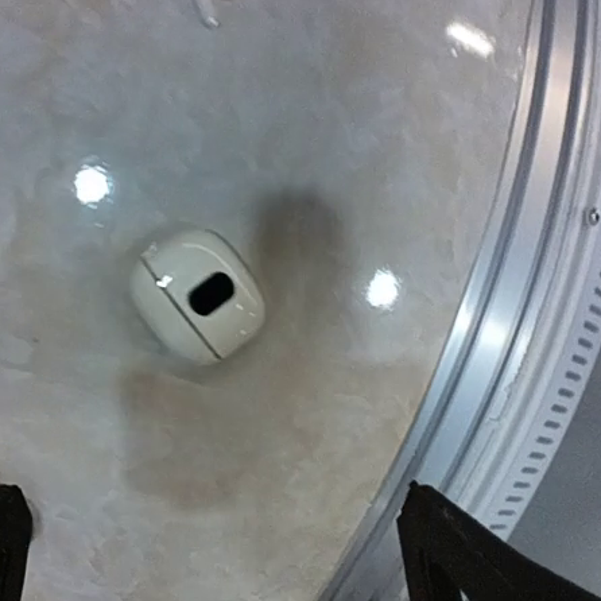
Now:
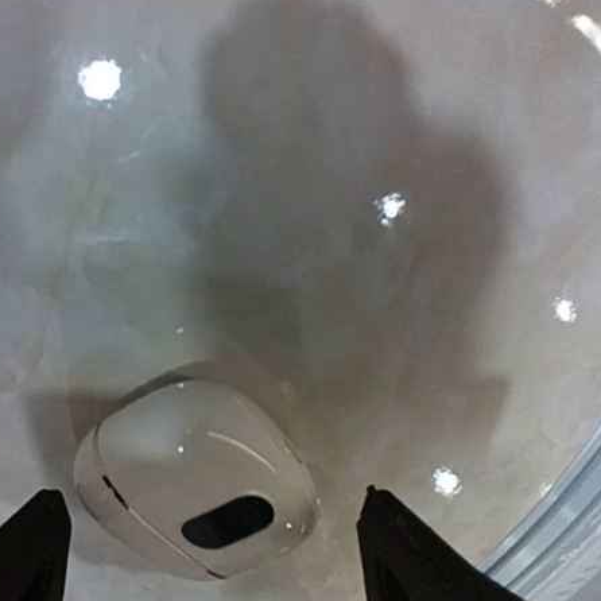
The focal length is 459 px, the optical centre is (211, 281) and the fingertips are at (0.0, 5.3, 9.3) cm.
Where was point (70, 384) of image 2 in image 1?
[127, 248]
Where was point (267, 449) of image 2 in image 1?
[230, 261]
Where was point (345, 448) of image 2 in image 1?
[281, 290]
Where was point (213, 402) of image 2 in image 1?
[201, 234]
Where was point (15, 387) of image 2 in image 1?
[96, 254]
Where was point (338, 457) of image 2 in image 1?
[277, 296]
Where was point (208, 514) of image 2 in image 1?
[201, 285]
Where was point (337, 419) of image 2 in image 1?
[271, 266]
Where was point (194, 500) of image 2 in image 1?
[193, 276]
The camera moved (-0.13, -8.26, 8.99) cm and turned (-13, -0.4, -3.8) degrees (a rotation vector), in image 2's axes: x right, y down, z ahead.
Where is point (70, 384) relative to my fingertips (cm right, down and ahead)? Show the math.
In image 1: (127, 248)
Lens distortion: small
Without the rotation = (127, 248) rotated by (13, 0.4, 3.8) degrees = (133, 134)
Shift in y = 134 − 384 = -250 px
Pixels from centre = 134 − 281 = -147 px
Depth = (focal length × move down − pixels from centre × move ahead) ÷ shift = (459 × (-8.26) − (-147) × 8.99) ÷ (-250) = (-3791.34 − (-1321.53)) ÷ (-250) = -2469.81 ÷ (-250) = 9.9 cm
Right of the camera ≈ -3.2 cm
Down from the camera ≈ 2.3 cm
Offset = (right, down, depth) − fingertips = (-3.2, 2.3, 9.9) − (0.0, 5.3, 9.3) = (-3.2, -3.0, 0.6) cm
Would the fingertips close on that exact spot? no
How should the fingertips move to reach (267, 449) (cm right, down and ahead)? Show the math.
In image 1: (230, 261)
Lens distortion: small
Without the rotation = (230, 261) rotated by (13, 0.4, 3.8) degrees = (239, 155)
Shift in y = 155 − 449 = -294 px
Pixels from centre = 155 − 281 = -126 px
Depth = (focal length × move down − pixels from centre × move ahead) ÷ shift = (459 × (-8.26) − (-126) × 8.99) ÷ (-294) = (-3791.34 − (-1132.74)) ÷ (-294) = -2658.6 ÷ (-294) = 9.0 cm
Right of the camera ≈ 1.2 cm
Down from the camera ≈ 3.5 cm
Offset = (right, down, depth) − fingertips = (1.2, 3.5, 9.0) − (0.0, 5.3, 9.3) = (1.2, -1.8, -0.3) cm
Would the fingertips close on that exact spot? maybe
